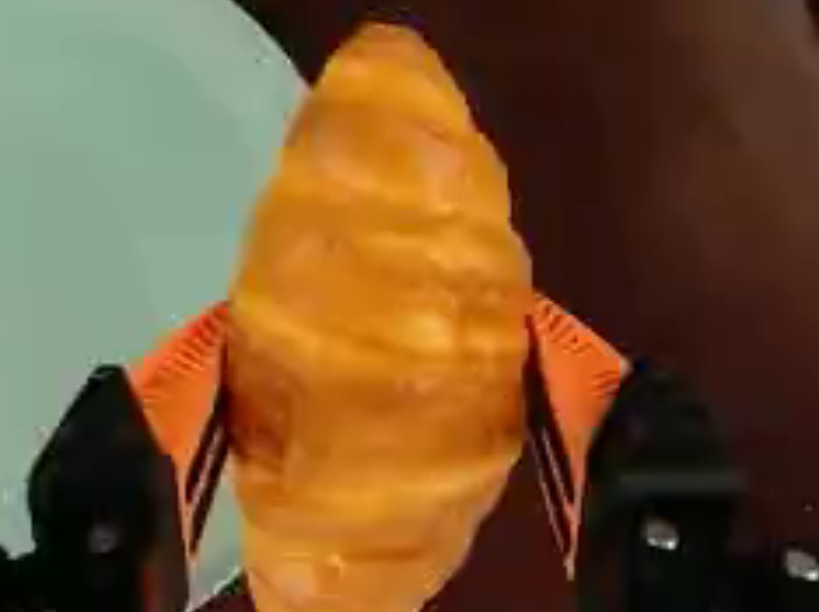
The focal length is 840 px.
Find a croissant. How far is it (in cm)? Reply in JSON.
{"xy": [376, 365], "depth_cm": 15.2}
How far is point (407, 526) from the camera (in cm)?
15.8
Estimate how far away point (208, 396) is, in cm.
15.9
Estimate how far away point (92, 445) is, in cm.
12.7
